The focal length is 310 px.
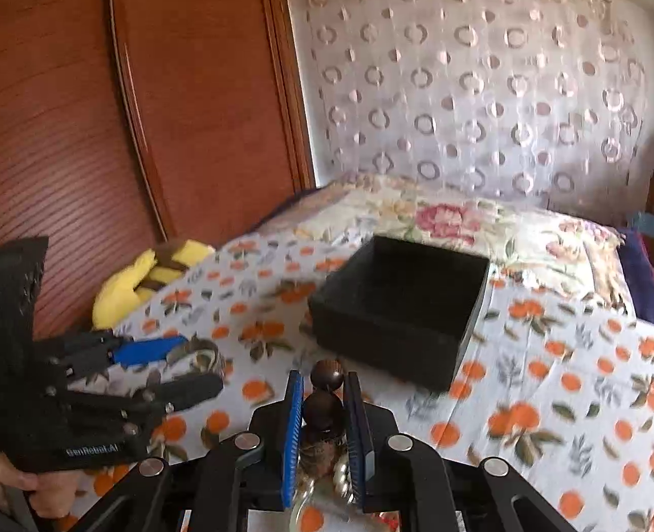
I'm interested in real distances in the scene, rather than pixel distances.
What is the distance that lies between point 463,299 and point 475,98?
1.87 meters

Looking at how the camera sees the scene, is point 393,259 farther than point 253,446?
Yes

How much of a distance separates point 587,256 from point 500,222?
36.2 centimetres

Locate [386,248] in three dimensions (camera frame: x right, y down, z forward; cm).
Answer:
(6.3, -1.9, 32.7)

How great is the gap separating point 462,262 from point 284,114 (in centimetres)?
122.6

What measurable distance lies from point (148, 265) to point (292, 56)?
201.6 cm

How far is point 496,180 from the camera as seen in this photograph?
5.872 ft

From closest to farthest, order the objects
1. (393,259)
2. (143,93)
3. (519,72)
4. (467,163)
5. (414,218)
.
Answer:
(393,259) < (143,93) < (414,218) < (519,72) < (467,163)

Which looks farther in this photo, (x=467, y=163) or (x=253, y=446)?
(x=467, y=163)

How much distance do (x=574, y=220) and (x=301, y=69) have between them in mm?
2041

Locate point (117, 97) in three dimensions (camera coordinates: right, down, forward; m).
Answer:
(-0.595, -0.511, 0.659)

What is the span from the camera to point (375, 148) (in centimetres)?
212.5

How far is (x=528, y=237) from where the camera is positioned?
93.8 centimetres

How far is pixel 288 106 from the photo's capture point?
1266 mm

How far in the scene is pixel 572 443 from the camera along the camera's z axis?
0.493 ft

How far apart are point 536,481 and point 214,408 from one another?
25.8cm

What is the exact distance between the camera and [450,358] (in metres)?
0.19

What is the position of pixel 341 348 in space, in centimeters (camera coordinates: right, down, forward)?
(1.2, 6.9, 26.0)

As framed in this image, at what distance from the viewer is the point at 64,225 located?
0.61m

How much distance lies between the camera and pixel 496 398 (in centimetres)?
20.4

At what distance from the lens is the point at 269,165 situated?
126.9cm

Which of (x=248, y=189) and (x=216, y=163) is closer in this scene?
(x=216, y=163)

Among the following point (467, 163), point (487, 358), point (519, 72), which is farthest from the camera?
point (467, 163)
